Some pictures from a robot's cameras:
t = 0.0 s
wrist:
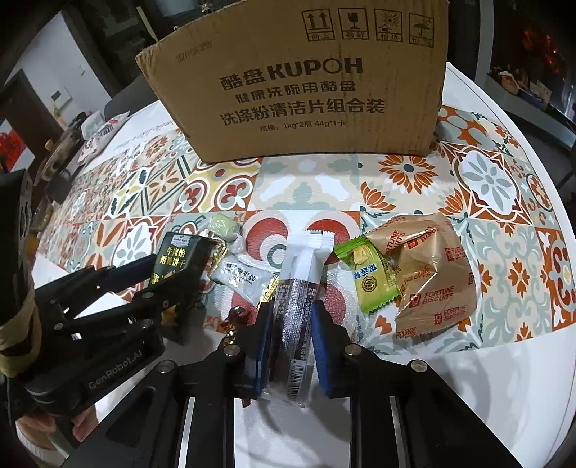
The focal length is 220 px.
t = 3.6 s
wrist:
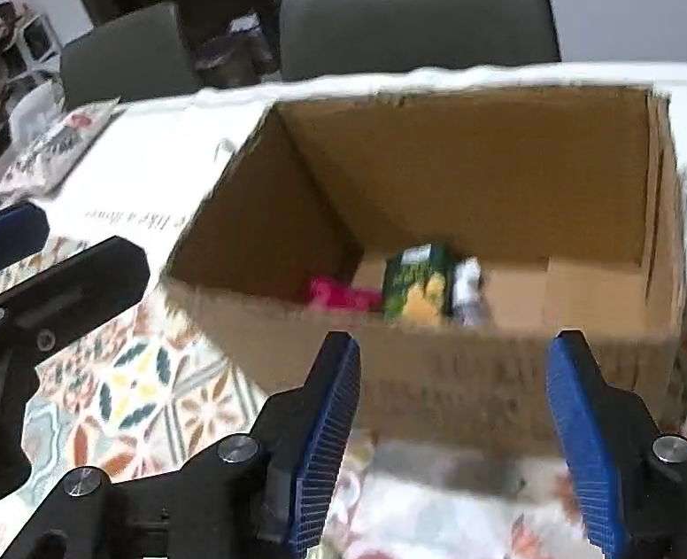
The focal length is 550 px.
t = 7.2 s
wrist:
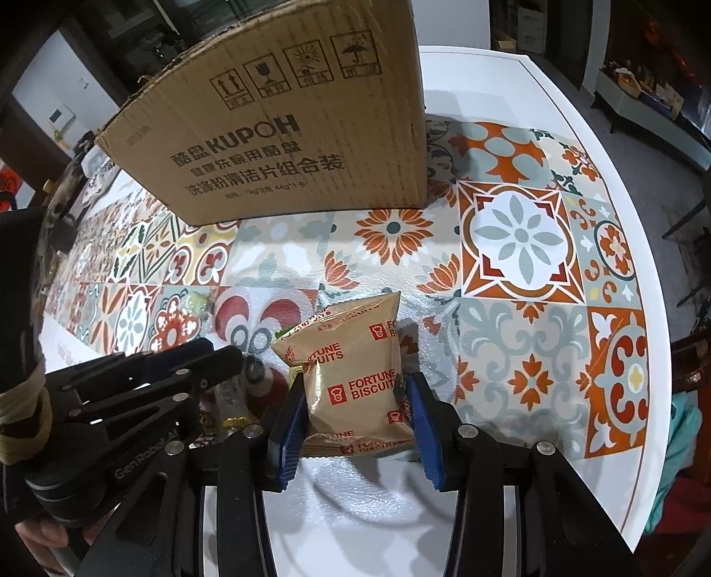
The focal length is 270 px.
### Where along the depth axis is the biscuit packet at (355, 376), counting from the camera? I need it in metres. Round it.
about 0.11 meters

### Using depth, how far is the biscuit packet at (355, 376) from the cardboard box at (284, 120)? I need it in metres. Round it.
about 0.13 meters

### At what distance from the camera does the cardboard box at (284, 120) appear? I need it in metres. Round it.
about 0.12 meters

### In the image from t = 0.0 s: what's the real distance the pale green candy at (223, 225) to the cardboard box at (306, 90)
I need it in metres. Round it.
about 0.12 meters

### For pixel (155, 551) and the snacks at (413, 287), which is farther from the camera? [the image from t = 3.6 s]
the snacks at (413, 287)

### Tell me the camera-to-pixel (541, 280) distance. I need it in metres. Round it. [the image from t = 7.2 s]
about 0.15 meters

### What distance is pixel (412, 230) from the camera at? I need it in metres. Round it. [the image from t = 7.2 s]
about 0.18 meters

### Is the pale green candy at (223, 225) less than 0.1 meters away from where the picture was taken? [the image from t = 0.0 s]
no

